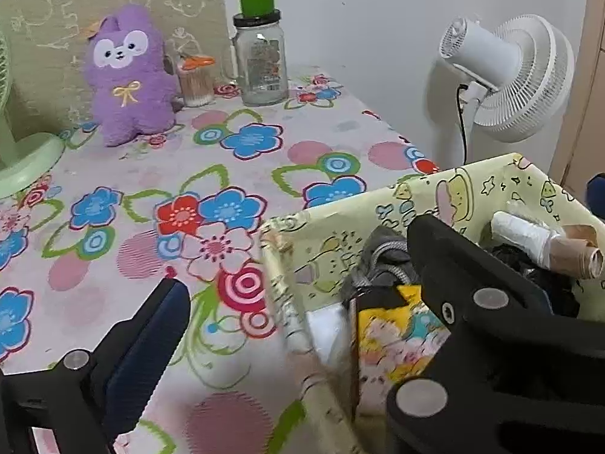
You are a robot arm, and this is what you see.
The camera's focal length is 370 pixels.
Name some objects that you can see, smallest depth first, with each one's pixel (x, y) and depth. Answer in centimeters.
purple plush toy: [134, 91]; 47.3 cm
glass jar: [258, 42]; 50.4 cm
small orange-lidded jar: [196, 74]; 54.9 cm
white electric fan: [519, 72]; 65.6 cm

